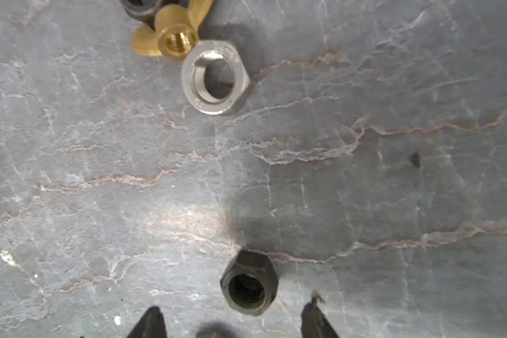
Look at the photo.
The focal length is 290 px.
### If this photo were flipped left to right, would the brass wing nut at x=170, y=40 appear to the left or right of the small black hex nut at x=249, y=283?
right

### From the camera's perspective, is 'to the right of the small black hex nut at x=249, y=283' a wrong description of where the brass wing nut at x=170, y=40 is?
yes

